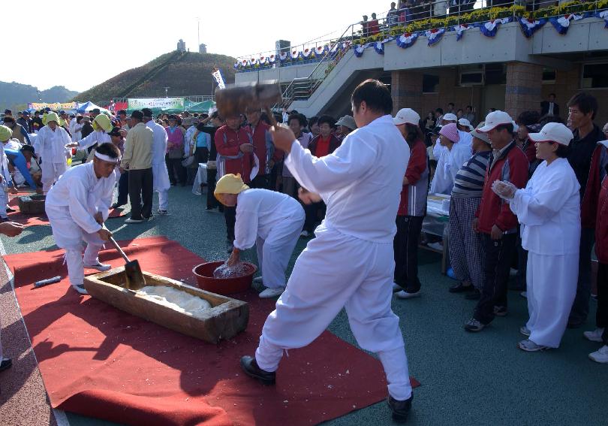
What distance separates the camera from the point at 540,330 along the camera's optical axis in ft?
13.6

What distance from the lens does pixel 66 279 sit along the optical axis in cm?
596

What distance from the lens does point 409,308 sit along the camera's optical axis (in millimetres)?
5109

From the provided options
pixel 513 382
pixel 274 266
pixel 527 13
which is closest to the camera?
pixel 513 382

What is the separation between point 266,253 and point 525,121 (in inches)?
139

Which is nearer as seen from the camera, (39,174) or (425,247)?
(425,247)

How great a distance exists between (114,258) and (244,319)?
3308 millimetres

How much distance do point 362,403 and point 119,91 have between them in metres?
61.6

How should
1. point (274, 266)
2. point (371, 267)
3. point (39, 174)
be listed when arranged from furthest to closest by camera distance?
point (39, 174) > point (274, 266) > point (371, 267)

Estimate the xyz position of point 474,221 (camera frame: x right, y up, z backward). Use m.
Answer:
(1.64, -0.08, -4.72)

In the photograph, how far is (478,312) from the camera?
454 centimetres

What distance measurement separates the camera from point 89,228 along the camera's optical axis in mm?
5219

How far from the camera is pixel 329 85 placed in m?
19.3

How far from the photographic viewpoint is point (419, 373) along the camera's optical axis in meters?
3.79

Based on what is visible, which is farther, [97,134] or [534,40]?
[534,40]

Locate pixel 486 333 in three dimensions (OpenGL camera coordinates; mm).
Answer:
(1667, -1107, -4496)

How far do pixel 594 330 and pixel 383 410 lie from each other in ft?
8.15

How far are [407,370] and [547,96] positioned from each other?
15376 mm

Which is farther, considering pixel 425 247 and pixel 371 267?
pixel 425 247

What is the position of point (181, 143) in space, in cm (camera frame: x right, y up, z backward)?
(-329, 185, -1315)

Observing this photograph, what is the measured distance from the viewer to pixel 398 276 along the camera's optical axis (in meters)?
5.48

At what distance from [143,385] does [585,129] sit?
4629mm

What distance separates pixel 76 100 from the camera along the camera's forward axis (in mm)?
62062
